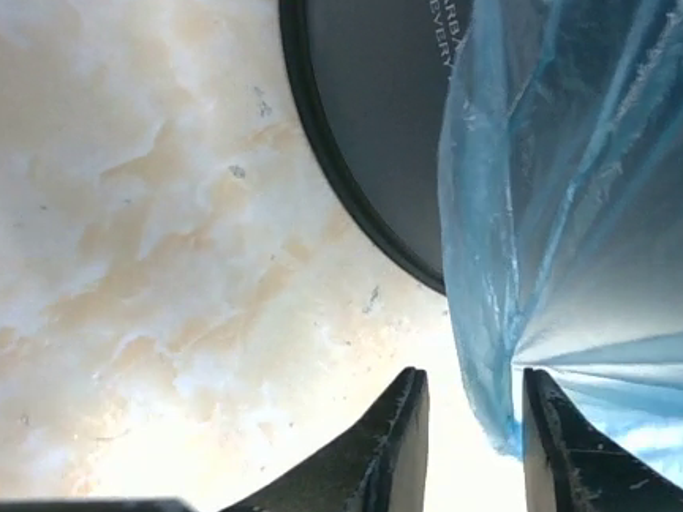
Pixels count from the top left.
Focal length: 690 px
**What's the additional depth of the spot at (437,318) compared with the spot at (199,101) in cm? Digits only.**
3.8

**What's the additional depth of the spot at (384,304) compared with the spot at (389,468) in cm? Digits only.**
18.2

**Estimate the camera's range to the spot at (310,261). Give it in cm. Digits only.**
26.0

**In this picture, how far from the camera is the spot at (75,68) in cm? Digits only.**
23.0

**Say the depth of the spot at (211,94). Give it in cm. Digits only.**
24.5

